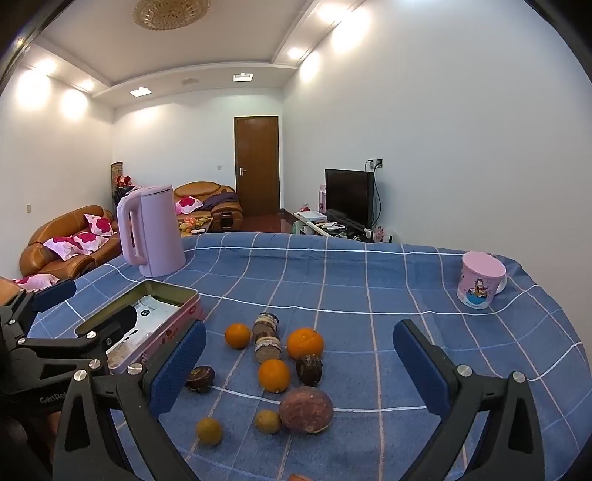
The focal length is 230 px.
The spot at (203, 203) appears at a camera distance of 132.0 in.
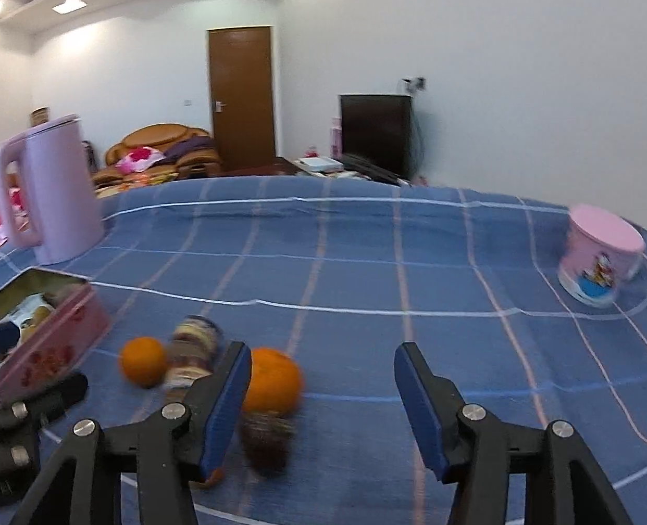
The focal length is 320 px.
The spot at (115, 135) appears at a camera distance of 129.8 in.
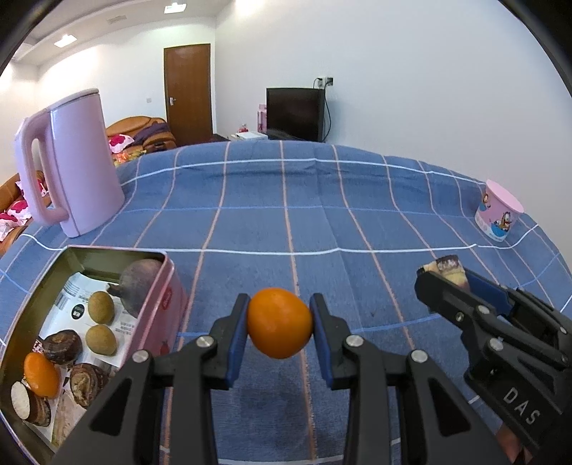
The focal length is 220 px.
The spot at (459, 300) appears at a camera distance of 3.0 in.
